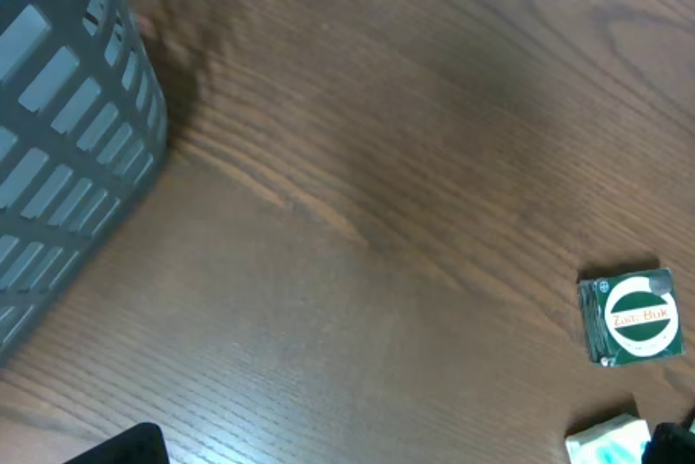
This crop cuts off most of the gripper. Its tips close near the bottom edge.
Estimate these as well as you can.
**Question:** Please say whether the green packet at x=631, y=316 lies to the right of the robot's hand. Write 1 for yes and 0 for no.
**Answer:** 1

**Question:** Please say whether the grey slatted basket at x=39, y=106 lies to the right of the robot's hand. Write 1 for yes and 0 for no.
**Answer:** 0

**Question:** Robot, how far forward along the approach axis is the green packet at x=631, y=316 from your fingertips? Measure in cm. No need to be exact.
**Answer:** 23cm

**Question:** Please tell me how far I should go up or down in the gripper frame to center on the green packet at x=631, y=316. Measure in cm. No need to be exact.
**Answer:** down: 10cm

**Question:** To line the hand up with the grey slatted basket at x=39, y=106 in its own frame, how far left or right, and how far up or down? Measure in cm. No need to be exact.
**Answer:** left: 13cm, then up: 5cm

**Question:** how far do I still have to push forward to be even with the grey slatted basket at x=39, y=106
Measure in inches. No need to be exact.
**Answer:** 5in

